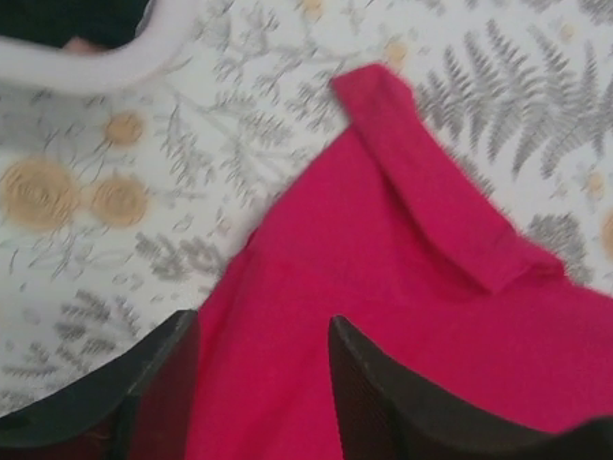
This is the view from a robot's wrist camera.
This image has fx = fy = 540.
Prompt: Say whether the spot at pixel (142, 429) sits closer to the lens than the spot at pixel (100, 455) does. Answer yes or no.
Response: No.

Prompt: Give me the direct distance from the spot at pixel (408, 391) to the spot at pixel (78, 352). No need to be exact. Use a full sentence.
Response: The estimated distance from the spot at pixel (78, 352) to the spot at pixel (408, 391) is 22 cm.

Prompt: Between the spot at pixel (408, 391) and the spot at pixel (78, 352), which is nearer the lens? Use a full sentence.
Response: Of the spot at pixel (78, 352) and the spot at pixel (408, 391), the lower depth value goes to the spot at pixel (408, 391).

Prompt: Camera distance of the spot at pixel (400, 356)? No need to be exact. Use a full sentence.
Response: The camera is separated from the spot at pixel (400, 356) by 30 cm.

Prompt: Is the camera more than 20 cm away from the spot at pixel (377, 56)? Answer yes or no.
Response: Yes.

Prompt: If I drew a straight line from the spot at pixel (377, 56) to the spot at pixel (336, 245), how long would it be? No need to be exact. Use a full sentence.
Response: The actual distance between the spot at pixel (377, 56) and the spot at pixel (336, 245) is close to 12 cm.

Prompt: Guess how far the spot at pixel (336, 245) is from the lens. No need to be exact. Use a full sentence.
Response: Seen from the camera, the spot at pixel (336, 245) lies at a depth of 29 cm.

